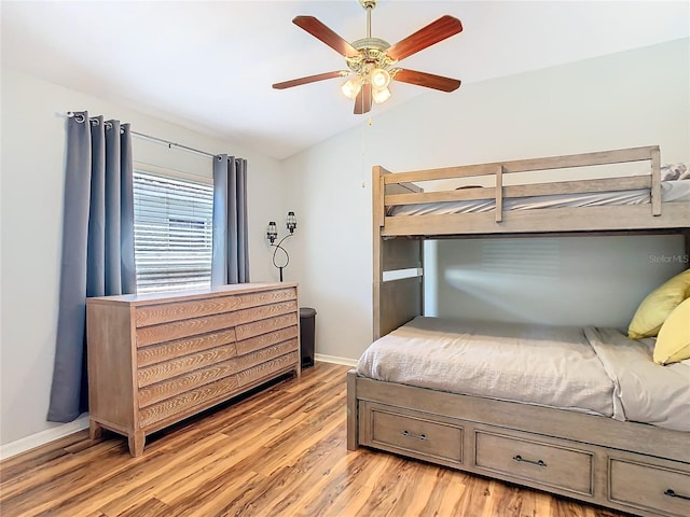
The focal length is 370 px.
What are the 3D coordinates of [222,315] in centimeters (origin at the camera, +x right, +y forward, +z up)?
(-90, 270, -42)

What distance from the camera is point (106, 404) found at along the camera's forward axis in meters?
2.27

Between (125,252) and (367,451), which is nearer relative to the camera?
(367,451)

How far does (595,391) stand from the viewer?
1669mm

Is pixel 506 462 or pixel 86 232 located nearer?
pixel 506 462

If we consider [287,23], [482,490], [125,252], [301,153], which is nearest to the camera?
[482,490]

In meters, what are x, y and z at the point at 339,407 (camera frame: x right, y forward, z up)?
(-0.05, 2.82, -1.15)

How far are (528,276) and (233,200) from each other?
8.86ft

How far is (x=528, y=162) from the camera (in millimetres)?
2094

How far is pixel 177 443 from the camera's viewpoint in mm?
2303

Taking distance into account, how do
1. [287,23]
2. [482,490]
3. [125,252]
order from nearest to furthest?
[482,490] < [287,23] < [125,252]

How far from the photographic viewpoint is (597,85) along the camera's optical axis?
285 centimetres

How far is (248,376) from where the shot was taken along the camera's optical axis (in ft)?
9.53

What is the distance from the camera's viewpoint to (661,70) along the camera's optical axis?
268 centimetres

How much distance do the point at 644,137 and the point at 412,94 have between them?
1.85m

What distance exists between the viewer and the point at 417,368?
6.69ft

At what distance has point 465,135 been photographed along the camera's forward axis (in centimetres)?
332

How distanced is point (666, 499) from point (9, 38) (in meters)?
3.84

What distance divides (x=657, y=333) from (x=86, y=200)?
365 centimetres

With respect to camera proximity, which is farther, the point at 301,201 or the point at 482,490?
the point at 301,201

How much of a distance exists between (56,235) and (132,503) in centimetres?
165

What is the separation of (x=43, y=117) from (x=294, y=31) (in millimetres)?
1644

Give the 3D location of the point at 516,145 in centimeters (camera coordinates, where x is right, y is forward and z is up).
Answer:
(146, 312, 95)
